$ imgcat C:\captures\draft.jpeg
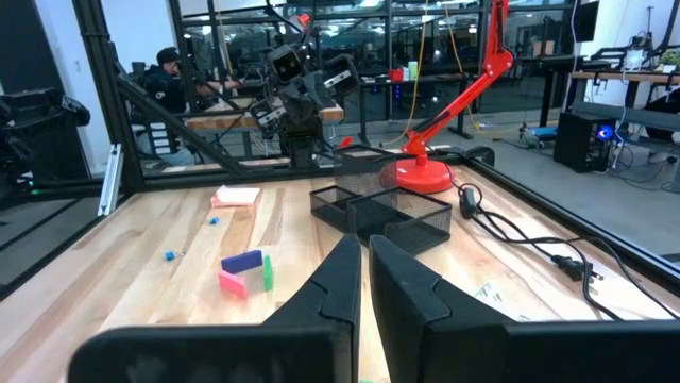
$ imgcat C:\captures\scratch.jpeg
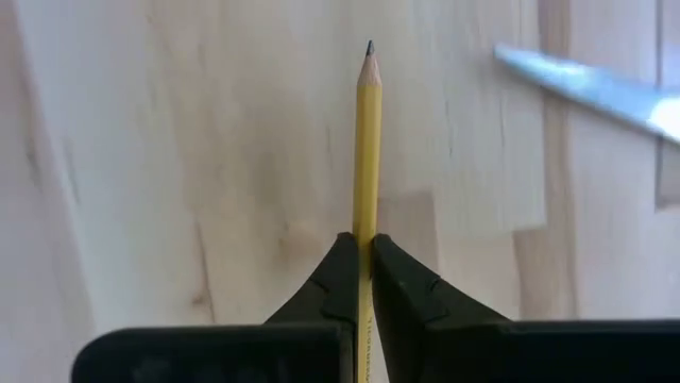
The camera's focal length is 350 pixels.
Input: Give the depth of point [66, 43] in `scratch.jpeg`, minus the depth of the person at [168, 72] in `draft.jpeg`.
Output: -1.81m
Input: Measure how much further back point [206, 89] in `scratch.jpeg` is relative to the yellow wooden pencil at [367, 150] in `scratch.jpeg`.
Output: Around 0.02m
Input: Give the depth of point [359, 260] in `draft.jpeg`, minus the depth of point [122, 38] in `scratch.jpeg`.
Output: -0.03m
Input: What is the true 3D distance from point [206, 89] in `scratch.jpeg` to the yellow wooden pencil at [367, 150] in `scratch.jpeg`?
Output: Around 0.06m
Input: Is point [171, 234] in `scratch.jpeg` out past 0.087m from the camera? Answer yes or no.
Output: Yes
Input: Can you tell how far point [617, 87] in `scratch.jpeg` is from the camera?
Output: Around 0.12m
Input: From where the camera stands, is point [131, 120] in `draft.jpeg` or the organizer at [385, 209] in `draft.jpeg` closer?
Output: The organizer at [385, 209] in `draft.jpeg`
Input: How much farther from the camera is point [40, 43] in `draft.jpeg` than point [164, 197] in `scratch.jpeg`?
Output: 2.78m
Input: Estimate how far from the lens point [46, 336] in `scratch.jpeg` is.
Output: Around 0.13m
